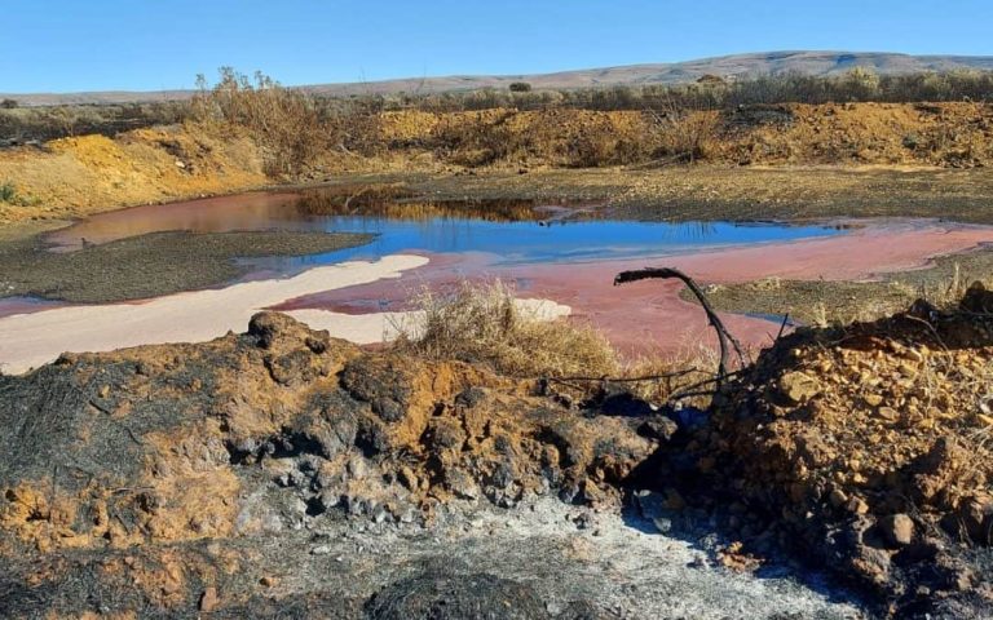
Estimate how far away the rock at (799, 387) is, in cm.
481.6
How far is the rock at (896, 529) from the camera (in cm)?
391.6
